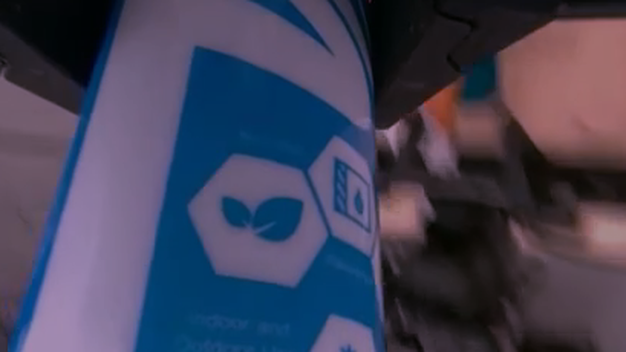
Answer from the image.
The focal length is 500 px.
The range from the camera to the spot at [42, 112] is 2162 mm.
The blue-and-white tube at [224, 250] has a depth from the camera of 56 mm.
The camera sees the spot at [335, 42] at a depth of 77 mm.
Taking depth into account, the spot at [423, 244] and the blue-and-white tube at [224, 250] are 358 mm apart.
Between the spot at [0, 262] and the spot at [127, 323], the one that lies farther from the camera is the spot at [0, 262].
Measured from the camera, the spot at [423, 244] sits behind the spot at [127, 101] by 332 mm.
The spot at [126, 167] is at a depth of 60 mm.
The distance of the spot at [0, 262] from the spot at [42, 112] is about 2313 mm.
